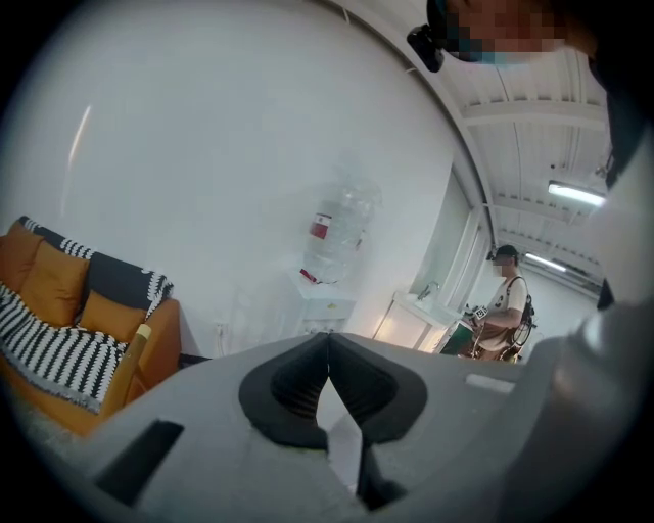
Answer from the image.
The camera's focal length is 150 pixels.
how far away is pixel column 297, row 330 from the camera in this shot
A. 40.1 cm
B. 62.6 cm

B.

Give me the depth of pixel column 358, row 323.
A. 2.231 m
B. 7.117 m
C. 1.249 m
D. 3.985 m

C.

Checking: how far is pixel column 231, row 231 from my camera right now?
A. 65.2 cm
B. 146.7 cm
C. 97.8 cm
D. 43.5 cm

A.

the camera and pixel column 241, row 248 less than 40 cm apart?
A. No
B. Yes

A.

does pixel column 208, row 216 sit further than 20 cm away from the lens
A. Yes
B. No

A.

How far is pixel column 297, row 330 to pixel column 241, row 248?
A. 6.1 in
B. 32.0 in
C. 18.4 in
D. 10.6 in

C.

